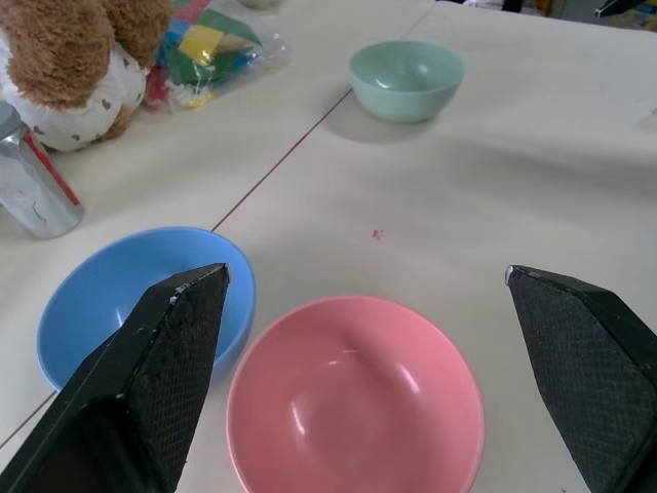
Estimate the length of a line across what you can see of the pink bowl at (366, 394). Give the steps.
Actual span ≈ 12.5 cm
Opposite edges: (230, 394), (479, 394)
Span in the image = 479 − 230 = 249 px
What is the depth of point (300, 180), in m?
0.39
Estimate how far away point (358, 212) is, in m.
0.36
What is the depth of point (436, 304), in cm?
28.8
